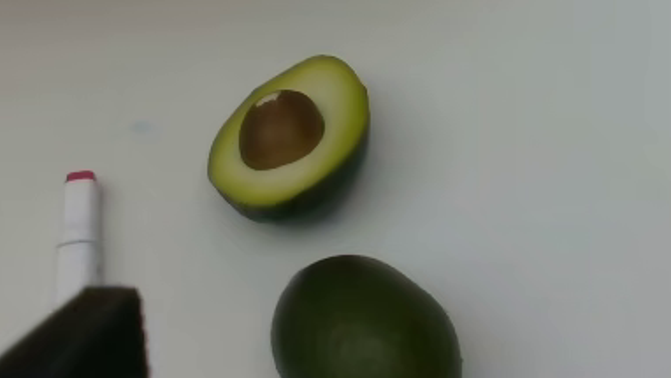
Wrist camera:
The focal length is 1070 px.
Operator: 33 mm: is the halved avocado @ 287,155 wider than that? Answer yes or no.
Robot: yes
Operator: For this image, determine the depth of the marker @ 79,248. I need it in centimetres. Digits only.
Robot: 43.5
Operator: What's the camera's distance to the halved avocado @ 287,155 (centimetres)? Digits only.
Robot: 42.7
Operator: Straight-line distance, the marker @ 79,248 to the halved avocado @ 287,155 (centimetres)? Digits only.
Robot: 9.3
